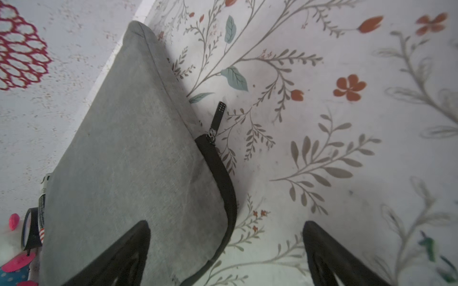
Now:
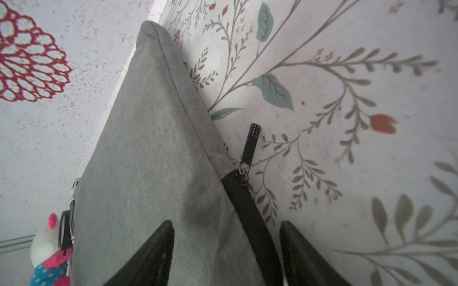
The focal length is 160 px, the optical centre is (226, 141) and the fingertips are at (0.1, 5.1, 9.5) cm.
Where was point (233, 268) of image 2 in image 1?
[201, 192]
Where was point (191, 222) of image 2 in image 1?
[170, 172]
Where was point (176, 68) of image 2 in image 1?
[160, 61]
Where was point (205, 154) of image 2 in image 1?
[183, 122]
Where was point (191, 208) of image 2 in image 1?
[171, 161]
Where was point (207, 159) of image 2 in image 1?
[184, 126]
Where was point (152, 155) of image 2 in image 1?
[137, 129]
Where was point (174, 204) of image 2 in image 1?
[157, 162]
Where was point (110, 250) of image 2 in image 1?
[91, 224]
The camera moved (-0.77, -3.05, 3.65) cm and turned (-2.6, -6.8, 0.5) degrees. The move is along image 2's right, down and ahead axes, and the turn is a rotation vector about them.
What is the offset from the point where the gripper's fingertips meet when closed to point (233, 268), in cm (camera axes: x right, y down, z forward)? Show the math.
In image 1: (201, 192)
Lens distortion: small
With the camera's turn undone = (201, 192) rotated by (2.6, 6.8, -0.5) degrees = (221, 184)
Shift in y = 184 - 268 = -84 px
Pixels from centre = 184 - 141 = 43 px
Depth = (focal length * move down - pixels from centre * move ahead) / shift = (160 * (-3.05) - 43 * 3.65) / (-84) = (-488 - 156.95) / (-84) = -644.95 / (-84) = 7.7 cm
Right of the camera ~ 0.3 cm
Down from the camera ~ 5.7 cm
Offset = (right, down, depth) - fingertips = (0.3, 5.7, 7.7) - (0.1, 5.1, 9.5) = (0.2, 0.6, -1.8) cm
Would the fingertips close on that exact spot? yes
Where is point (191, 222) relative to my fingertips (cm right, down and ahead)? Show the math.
In image 1: (170, 172)
Lens distortion: small
With the camera's turn undone = (170, 172) rotated by (2.6, 6.8, -0.5) degrees = (191, 164)
Shift in y = 164 - 222 = -58 px
Pixels from centre = 164 - 141 = 23 px
Depth = (focal length * move down - pixels from centre * move ahead) / shift = (160 * (-3.05) - 23 * 3.65) / (-58) = (-488 - 83.95) / (-58) = -571.95 / (-58) = 9.9 cm
Right of the camera ~ -2.2 cm
Down from the camera ~ 4.7 cm
Offset = (right, down, depth) - fingertips = (-2.2, 4.7, 9.9) - (0.1, 5.1, 9.5) = (-2.3, -0.4, 0.4) cm
Would the fingertips close on that exact spot? maybe
